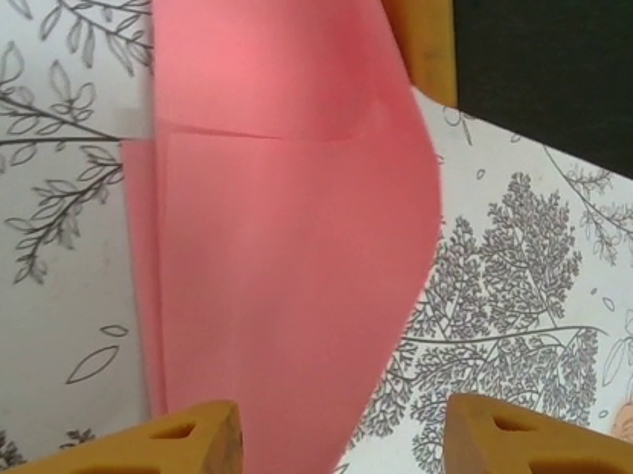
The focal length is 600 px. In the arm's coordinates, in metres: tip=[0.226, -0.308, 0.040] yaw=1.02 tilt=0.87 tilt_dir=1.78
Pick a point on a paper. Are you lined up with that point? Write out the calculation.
Paper: at (276, 218)
Where the gripper would land if lowered vertically: (244, 398)
Offset right in the image ≈ 0.007 m
Offset up in the image ≈ 0.035 m
Image right, in the arm's axes = (cos(yaw), sin(yaw)) = (cos(1.02), sin(1.02)) = (0.523, 0.852)
Image up, in the arm's axes = (-sin(yaw), cos(yaw)) = (-0.852, 0.523)
Move = offset right × image right + offset up × image up = 0.007 × (0.523, 0.852) + 0.035 × (-0.852, 0.523) = (-0.026, 0.024) m
New position = tip + move = (0.226, -0.308) + (-0.026, 0.024) = (0.200, -0.284) m
Distance to move = √((-0.026)² + 0.024²) = 0.035 m
Lined up (within 0.02 m)? 0.035 ≥ 0.02, so no
